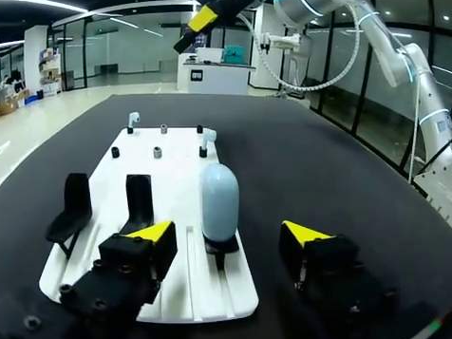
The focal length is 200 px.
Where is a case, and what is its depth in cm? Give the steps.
Pixel: (219, 201)
Endpoints: (202, 203), (237, 203)
Span in pixels = 237 - 202 = 35 px
Physical span ≈ 2.0 cm
Depth = focal length × physical span / span in pixels = 200 × 2.0 / 35 = 11.4 cm
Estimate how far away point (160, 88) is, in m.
3.842
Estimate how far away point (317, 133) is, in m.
0.409
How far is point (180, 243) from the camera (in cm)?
13.6
